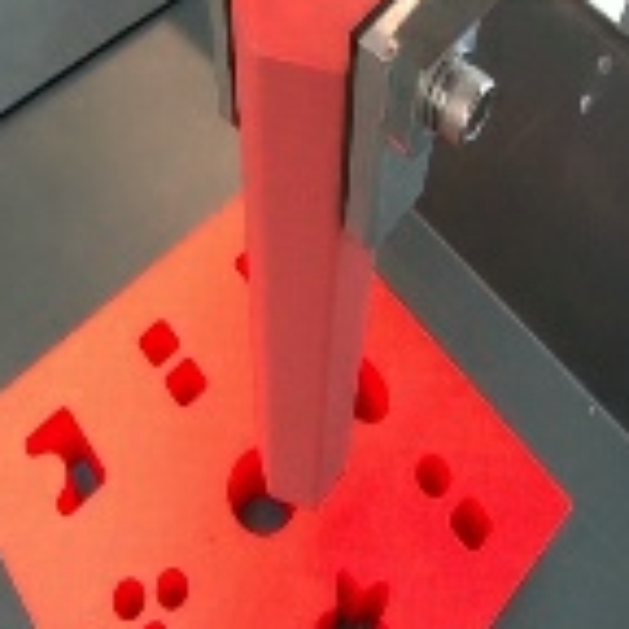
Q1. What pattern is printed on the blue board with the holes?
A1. The board is red, not blue, and it has no printed pattern.

Q2. i need the depth for the peg @ (294, 299)
Use cm. Answer in JSON.
A2. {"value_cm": 16.1}

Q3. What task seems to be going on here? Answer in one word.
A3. Insertion

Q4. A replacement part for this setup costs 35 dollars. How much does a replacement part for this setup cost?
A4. A replacement part costs 35 dollars.

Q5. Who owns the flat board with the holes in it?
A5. Can't tell from the photo

